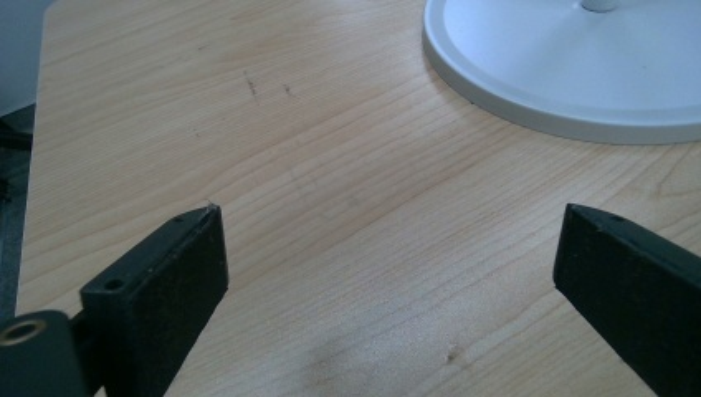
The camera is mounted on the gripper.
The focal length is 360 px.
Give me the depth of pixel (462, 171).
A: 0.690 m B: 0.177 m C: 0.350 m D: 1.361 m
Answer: B
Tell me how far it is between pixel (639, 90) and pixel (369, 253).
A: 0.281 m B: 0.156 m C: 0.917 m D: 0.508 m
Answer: B
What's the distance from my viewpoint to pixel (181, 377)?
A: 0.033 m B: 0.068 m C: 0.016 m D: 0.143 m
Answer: D
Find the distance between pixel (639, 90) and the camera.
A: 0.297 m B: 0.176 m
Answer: B
